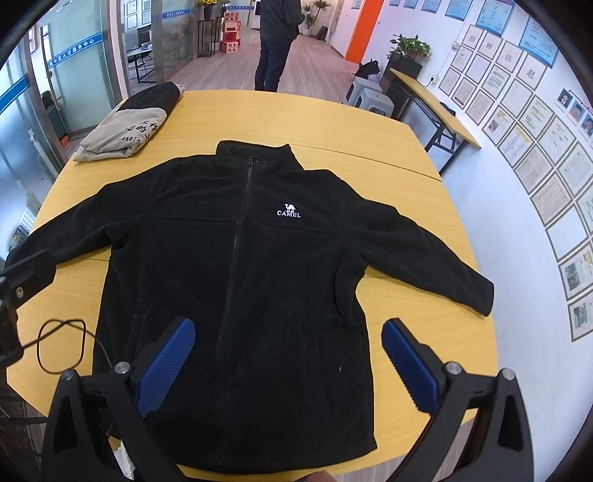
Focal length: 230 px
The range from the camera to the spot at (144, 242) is 15.3 in.
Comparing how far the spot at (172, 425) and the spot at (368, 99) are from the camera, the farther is the spot at (368, 99).
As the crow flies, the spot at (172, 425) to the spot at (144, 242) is 13.5 in.
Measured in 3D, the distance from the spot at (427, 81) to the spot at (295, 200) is 99.5 in.
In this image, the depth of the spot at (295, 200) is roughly 19.5 in.
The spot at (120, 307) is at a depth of 12.8 in.
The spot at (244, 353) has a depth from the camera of 13.2 in.
